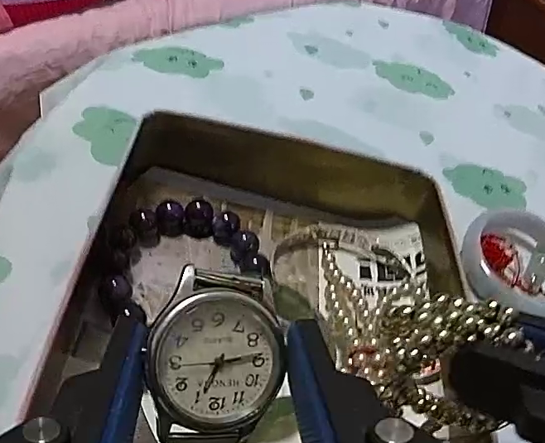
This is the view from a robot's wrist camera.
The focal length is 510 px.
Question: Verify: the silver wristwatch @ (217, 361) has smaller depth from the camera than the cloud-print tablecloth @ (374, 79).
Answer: Yes.

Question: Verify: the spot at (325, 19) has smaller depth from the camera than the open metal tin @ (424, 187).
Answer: No.

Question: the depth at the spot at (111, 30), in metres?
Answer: 0.698

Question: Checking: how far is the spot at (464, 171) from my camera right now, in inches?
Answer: 13.1

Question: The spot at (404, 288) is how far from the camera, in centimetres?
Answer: 24.4

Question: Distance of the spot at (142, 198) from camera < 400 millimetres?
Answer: Yes.

